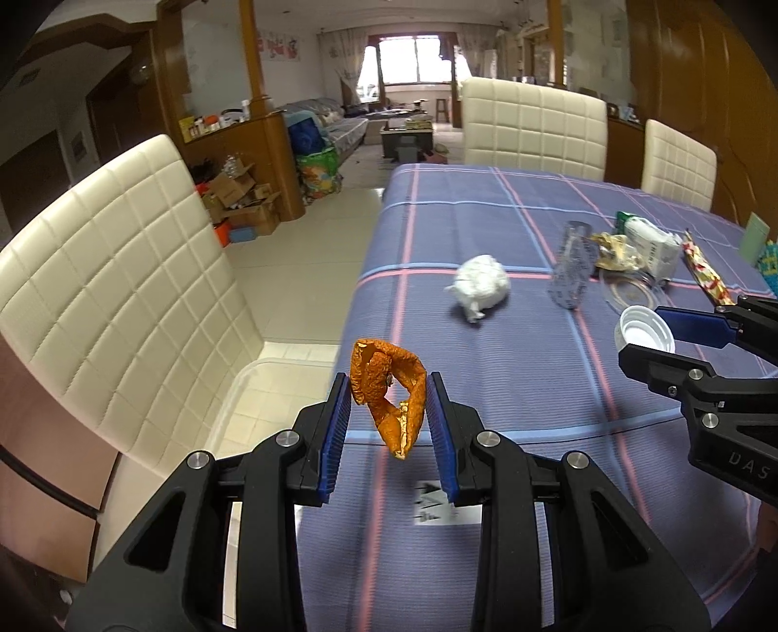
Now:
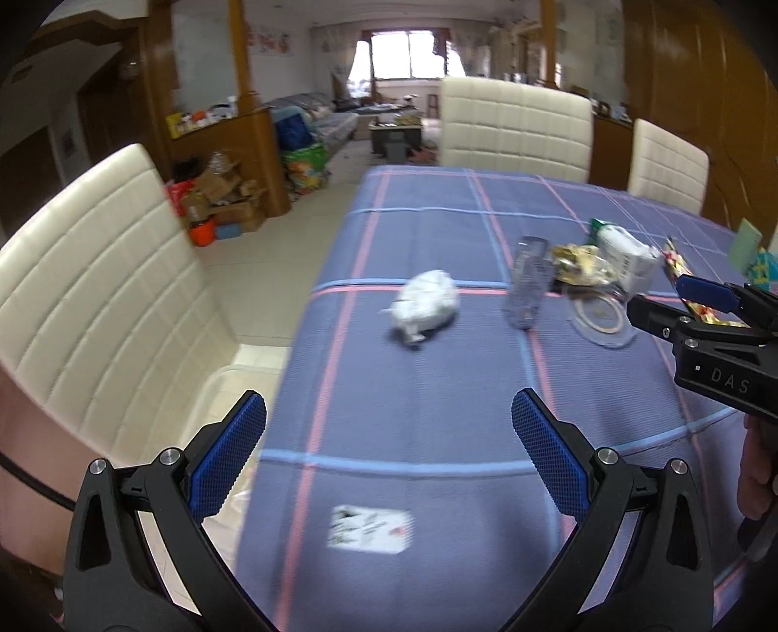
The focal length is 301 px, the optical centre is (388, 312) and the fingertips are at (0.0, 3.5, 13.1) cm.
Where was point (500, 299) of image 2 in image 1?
[544, 282]
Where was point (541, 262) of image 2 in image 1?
[588, 243]
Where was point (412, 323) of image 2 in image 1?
[474, 300]
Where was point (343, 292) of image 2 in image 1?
[396, 276]
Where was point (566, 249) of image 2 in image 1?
[600, 236]
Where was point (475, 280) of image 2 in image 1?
[519, 265]
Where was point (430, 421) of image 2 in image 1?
[498, 392]
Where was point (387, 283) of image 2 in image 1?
[437, 267]
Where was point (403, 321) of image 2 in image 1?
[469, 297]
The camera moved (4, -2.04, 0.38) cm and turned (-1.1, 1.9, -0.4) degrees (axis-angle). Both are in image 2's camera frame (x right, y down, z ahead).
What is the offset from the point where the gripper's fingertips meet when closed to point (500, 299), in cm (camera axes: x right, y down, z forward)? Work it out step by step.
Match in image 1: (544, 282)
Lens distortion: too large to triangulate
Depth ≈ 26.2 cm
Right of the camera ≈ 10.3 cm
Down from the camera ≈ -1.3 cm
From the fingertips = (right, down, depth) − fingertips = (10.3, -1.3, 26.2) − (0.0, 3.5, 13.1) = (10.3, -4.8, 13.1) cm
If I closed now, would that point be between the fingertips? no
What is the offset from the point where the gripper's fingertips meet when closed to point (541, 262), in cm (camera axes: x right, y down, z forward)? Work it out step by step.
Match in image 1: (588, 243)
Lens distortion: too large to triangulate
Depth ≈ 18.9 cm
Right of the camera ≈ 10.8 cm
Down from the camera ≈ -3.5 cm
From the fingertips = (right, down, depth) − fingertips = (10.8, -3.5, 18.9) − (0.0, 3.5, 13.1) = (10.8, -7.0, 5.8) cm
If I closed now, would that point be between the fingertips? no
